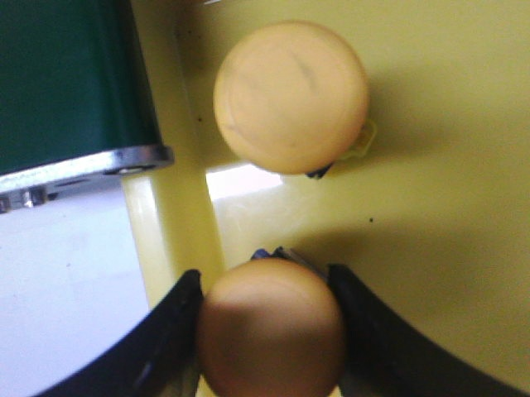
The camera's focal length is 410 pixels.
Along the camera's viewing axis, the yellow tray is 17cm out.
The real width of the yellow button at (291, 91) is roughly 4cm.
In the real scene, the yellow tray at (426, 215) and the yellow button at (291, 91) are separated by 10cm, point to point.
